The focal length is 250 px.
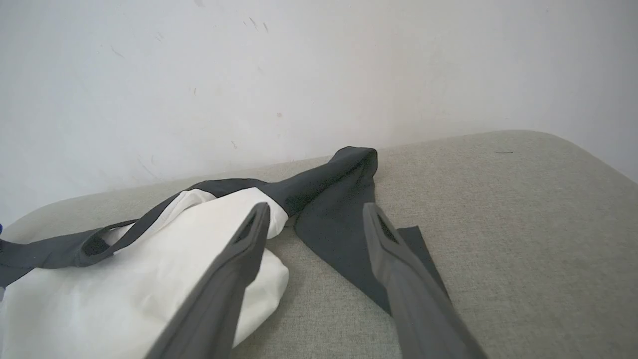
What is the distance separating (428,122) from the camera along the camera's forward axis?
47.4 centimetres

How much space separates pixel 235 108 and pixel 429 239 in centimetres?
43.3

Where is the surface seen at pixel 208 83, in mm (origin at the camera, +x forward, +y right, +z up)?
(472, -209, 185)

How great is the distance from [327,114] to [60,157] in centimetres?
71.9

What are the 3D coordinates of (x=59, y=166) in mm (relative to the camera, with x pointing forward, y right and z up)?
(649, -708, 36)

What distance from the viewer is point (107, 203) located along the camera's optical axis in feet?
1.420

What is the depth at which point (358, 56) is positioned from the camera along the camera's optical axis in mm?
417

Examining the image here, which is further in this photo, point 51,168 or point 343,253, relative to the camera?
point 51,168

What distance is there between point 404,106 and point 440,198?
25.7cm

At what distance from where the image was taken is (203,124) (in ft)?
1.733

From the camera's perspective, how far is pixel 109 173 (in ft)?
2.113

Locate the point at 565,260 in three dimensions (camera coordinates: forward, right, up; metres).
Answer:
(0.179, 0.191, -0.062)

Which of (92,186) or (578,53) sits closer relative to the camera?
(578,53)

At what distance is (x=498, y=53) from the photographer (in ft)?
1.278

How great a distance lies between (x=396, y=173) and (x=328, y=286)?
0.175 m

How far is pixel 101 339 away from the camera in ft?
0.639

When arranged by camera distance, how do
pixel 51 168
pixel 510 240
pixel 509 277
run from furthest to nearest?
pixel 51 168 → pixel 510 240 → pixel 509 277

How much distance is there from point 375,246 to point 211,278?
0.178 ft

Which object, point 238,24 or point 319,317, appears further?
point 238,24

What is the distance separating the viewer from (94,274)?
26.3 centimetres

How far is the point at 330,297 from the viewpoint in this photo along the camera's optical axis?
19.1 cm

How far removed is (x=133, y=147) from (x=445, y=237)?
677mm

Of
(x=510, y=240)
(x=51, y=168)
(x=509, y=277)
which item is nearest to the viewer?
(x=509, y=277)
